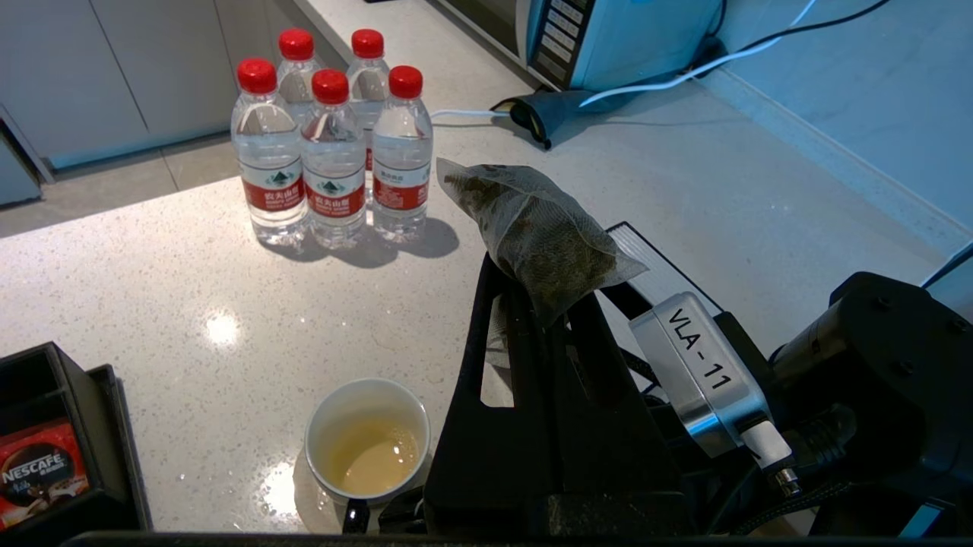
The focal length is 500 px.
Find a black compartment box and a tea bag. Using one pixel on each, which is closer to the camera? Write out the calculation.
Black compartment box: at (52, 392), depth: about 35.1 cm
Tea bag: at (552, 249), depth: about 11.6 cm
Comparison: 11.6 < 35.1
Answer: tea bag
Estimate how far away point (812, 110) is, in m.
0.823
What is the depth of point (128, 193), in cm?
149.4
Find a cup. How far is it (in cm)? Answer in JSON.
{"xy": [366, 435], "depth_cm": 42.3}
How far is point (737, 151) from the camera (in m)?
0.828
